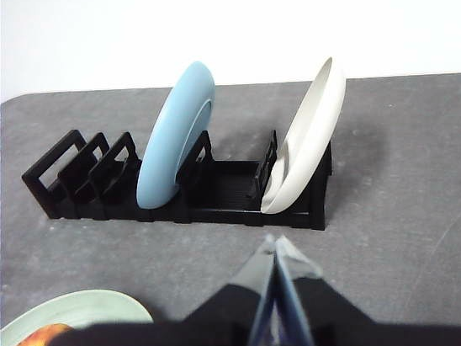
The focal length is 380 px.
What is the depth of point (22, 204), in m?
0.591
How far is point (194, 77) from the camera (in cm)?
42.3
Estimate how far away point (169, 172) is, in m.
0.429
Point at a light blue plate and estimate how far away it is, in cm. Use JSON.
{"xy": [186, 113], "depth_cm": 40.9}
